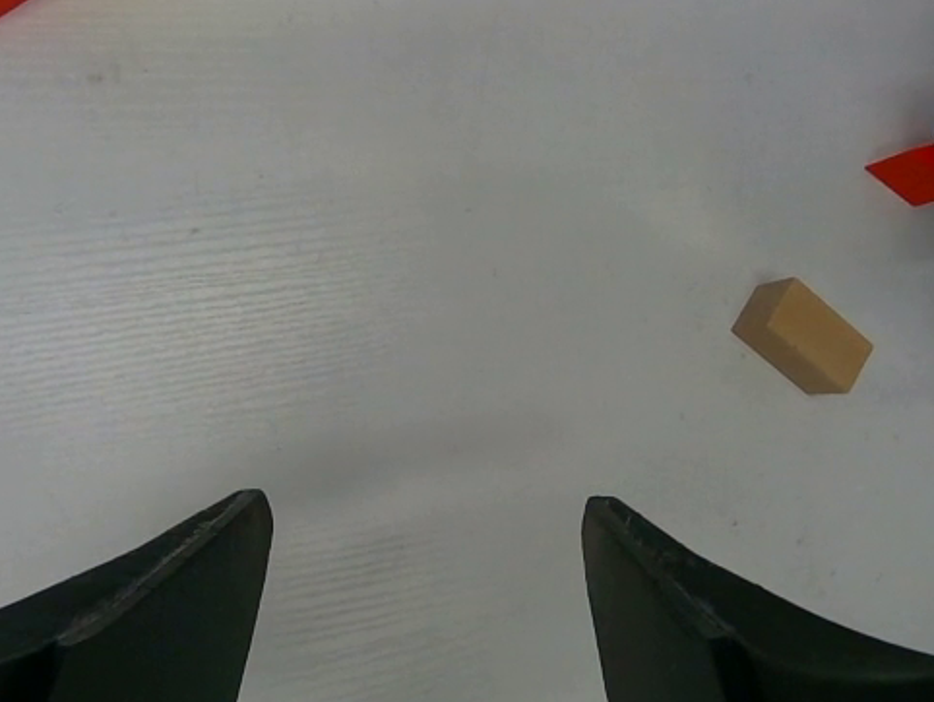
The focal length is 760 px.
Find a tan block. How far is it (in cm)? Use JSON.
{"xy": [785, 322], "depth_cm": 30.8}
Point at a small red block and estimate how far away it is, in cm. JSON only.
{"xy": [933, 173], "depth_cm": 33.2}
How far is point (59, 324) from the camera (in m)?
0.257
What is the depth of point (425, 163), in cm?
29.0
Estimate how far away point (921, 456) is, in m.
0.359
